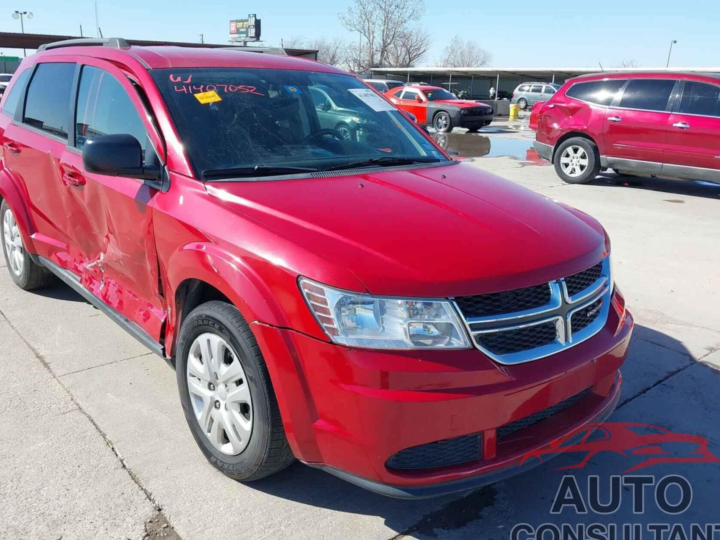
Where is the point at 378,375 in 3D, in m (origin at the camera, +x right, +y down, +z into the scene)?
(0.06, 0.36, 2.21)

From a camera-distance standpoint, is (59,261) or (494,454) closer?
(494,454)

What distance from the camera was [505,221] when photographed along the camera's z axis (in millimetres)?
2794

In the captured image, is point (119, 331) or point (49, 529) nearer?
point (49, 529)

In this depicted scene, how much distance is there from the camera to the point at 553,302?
251 centimetres

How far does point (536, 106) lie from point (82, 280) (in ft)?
34.7

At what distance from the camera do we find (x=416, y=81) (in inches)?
2302

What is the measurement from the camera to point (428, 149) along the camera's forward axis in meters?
3.90

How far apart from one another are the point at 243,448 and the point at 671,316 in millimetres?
3750

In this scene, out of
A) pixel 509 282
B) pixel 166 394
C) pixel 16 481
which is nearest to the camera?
pixel 509 282

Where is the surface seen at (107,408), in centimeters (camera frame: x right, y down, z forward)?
(-137, 75, 343)

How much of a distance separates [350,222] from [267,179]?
1.96 ft

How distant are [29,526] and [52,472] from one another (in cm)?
36

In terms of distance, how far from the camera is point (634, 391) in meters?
3.80

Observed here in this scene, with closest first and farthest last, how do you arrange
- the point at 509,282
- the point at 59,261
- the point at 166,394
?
the point at 509,282 < the point at 166,394 < the point at 59,261

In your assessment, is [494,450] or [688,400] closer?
[494,450]

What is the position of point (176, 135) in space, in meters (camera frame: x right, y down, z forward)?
(-0.88, -0.65, 3.06)

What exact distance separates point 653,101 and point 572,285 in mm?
8827

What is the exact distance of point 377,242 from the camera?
2.45 m

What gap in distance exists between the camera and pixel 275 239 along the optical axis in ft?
8.04

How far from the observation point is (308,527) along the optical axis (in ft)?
8.56

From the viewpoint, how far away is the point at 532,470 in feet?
9.87

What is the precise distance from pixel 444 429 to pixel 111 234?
225cm
